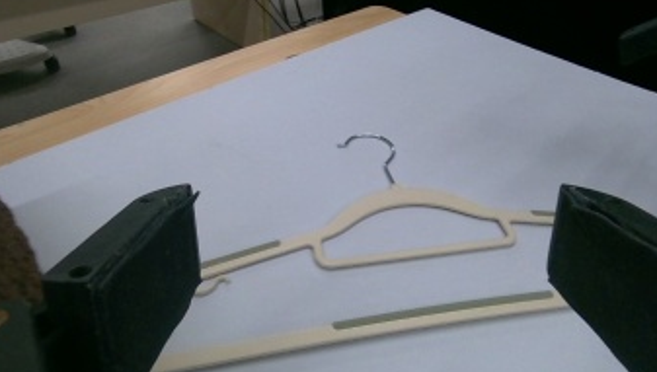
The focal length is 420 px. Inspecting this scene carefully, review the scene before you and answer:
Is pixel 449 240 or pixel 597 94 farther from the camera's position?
pixel 597 94

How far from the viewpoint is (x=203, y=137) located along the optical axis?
40.2 cm

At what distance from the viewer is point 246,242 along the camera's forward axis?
31.1cm

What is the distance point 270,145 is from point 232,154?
0.036 meters

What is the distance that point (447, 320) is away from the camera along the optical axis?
26.8 centimetres

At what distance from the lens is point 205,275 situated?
0.288 meters

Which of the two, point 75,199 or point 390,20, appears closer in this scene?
point 75,199

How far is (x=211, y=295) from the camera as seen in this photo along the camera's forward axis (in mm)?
278

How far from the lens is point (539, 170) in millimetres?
385

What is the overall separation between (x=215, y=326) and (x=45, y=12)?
4.431 feet

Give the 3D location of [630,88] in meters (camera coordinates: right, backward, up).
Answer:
(0.363, -0.502, 0.117)

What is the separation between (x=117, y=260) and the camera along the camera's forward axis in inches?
2.68

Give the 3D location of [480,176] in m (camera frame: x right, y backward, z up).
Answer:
(0.135, -0.376, 0.009)

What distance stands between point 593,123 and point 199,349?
1.435 feet

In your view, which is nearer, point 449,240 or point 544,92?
point 449,240

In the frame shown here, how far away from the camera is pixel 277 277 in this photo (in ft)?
0.951

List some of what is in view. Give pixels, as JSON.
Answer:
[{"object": "hanger", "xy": [404, 230]}]

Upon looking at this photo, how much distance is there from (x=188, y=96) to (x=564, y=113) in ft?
1.337
